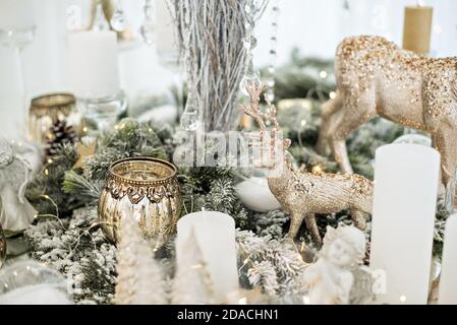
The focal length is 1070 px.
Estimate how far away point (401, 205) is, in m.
1.20
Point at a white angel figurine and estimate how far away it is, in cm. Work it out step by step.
Location: (335, 266)
Endpoints: (319, 304), (353, 226)
Size in the image = √((353 - 319)² + (304 - 226)²) = 85 px
True size ≈ 9.2 cm
Distance from the camera = focal length · true size / size in the image = 1070 · 9.2 / 85 = 115.8 cm
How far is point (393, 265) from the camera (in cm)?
122.0
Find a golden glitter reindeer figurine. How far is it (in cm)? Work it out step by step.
Location: (307, 184)
Endpoints: (240, 107), (358, 226)
Size in the image = √((358 - 240)² + (226 - 107)²) = 168 px
True size ≈ 20.9 cm
Distance from the camera = focal length · true size / size in the image = 1070 · 20.9 / 168 = 133.1 cm
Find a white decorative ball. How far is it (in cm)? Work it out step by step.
Location: (256, 195)
Endpoints: (239, 183), (278, 208)
Size in the image = √((278 - 239)² + (208 - 183)²) = 46 px
True size ≈ 6.1 cm
Distance from the camera = focal length · true size / size in the image = 1070 · 6.1 / 46 = 141.9 cm
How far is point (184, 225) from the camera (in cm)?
122.0
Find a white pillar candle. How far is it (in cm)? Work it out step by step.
Location: (403, 220)
Endpoints: (401, 302), (407, 145)
Size in the image = √((407 - 401)² + (302 - 145)²) = 157 px
True size ≈ 17.6 cm
Distance from the camera = focal length · true size / size in the image = 1070 · 17.6 / 157 = 119.9 cm
